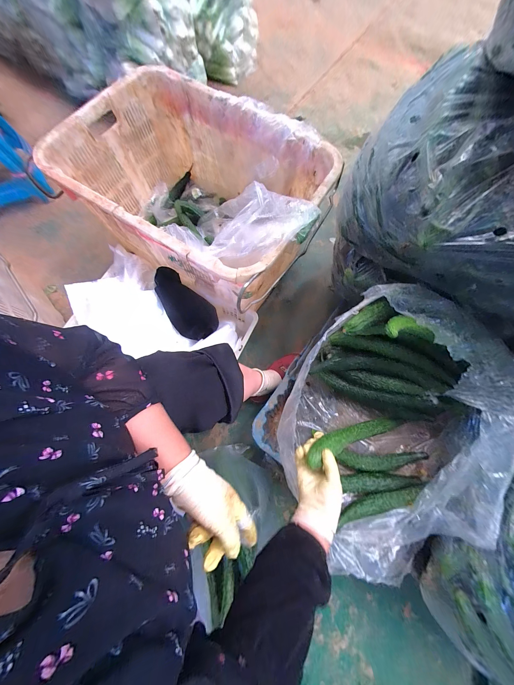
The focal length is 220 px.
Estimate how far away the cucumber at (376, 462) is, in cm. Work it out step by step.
Edges: (335, 456), (426, 459)
Actual size ≈ 22.5 cm
Size in pixels = √((426 - 335)² + (459 - 456)²) = 91 px
Distance from the camera = focal length · actual size / size in pixels = 220 · 22.5 / 91 = 54.4 cm
